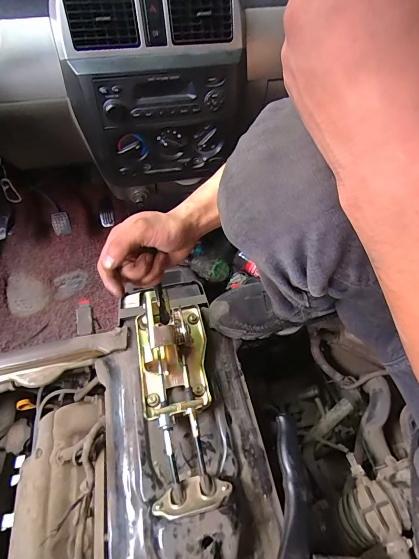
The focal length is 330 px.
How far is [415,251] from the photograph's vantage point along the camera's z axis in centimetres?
15.5

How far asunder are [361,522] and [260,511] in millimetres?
193

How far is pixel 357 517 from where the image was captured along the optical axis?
0.541 metres

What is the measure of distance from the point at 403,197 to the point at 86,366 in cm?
57.1

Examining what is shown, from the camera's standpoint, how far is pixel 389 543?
1.664ft

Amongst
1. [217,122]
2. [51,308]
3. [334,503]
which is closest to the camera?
[217,122]

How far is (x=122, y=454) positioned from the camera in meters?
0.503

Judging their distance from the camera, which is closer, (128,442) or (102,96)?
(102,96)

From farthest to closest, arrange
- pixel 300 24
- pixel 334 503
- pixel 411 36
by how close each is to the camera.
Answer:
pixel 334 503 > pixel 300 24 > pixel 411 36

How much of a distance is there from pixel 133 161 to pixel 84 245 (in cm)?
53.0

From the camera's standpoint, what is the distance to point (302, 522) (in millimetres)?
456

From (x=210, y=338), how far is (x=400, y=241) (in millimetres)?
480

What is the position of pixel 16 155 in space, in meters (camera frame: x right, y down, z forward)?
(-0.338, -0.219, 0.564)

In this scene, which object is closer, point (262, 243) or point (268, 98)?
point (262, 243)

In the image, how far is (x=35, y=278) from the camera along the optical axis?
902 mm

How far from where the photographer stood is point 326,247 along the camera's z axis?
218 mm

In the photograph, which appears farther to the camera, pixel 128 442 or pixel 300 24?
pixel 128 442

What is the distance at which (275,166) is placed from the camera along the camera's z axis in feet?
0.682

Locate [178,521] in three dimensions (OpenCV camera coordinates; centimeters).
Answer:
(-3.8, 30.0, 42.6)

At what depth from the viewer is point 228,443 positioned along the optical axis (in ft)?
1.676

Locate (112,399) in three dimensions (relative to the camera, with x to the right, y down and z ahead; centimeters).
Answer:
(-15.9, 19.6, 55.1)

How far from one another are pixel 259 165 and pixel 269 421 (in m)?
0.558

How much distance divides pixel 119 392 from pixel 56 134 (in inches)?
17.48
